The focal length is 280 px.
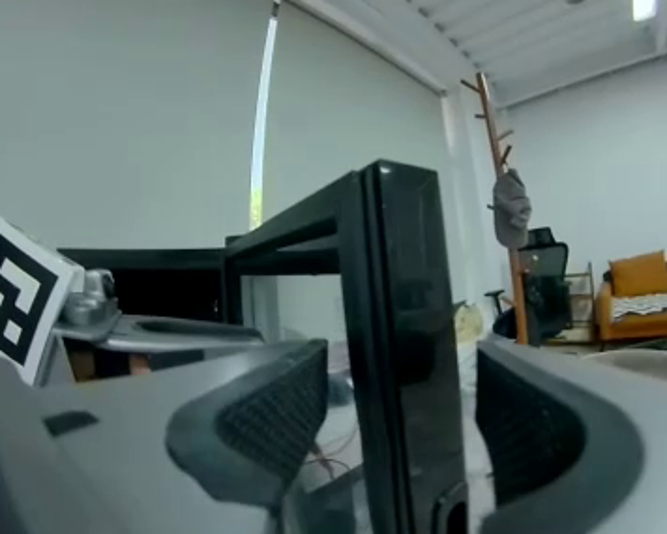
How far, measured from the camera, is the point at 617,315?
5.289ft

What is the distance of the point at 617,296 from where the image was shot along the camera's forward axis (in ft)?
6.057

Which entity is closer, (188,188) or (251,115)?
(188,188)

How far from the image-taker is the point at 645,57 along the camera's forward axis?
1.168m

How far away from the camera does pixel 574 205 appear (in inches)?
87.28

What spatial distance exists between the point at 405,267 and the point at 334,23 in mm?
2048

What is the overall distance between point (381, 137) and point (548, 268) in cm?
171.6

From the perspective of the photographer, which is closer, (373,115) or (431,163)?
(373,115)

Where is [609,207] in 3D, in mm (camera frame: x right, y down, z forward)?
(2702, -456, 1930)

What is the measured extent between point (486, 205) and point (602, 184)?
138.6 centimetres

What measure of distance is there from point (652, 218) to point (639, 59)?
1.665 meters

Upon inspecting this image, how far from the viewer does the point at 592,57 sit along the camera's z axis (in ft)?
5.212

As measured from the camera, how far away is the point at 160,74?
0.946 m

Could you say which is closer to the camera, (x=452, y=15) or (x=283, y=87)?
(x=283, y=87)

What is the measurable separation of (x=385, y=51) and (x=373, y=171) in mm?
2251

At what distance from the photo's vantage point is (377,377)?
0.348ft

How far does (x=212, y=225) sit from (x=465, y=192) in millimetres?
1988

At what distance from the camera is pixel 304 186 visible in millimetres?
1382

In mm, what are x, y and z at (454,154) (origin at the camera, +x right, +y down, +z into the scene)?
(1065, -987, 2223)

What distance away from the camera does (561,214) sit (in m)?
2.345

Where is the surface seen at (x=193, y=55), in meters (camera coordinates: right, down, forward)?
(-0.672, -0.876, 1.011)
